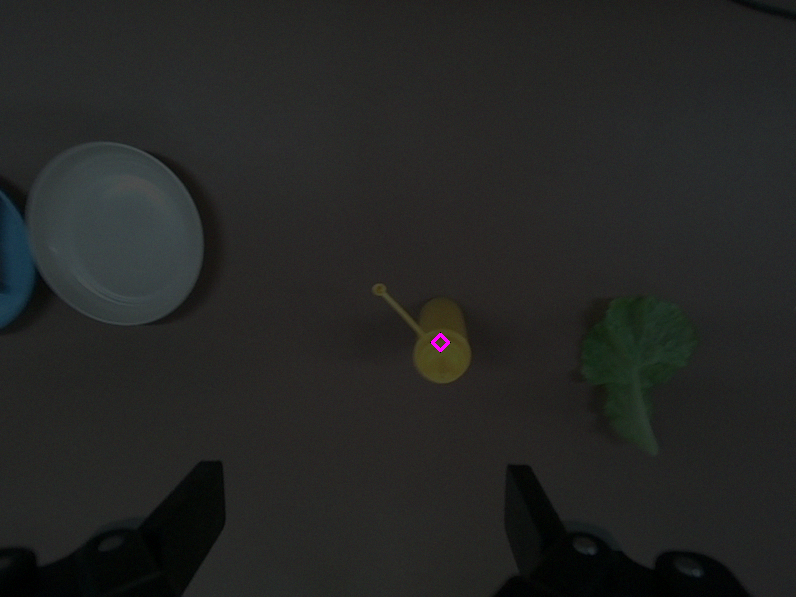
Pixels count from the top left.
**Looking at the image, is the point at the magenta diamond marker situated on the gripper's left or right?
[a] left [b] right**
[b]

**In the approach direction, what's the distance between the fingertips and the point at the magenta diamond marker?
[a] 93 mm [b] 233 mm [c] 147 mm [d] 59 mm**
[b]

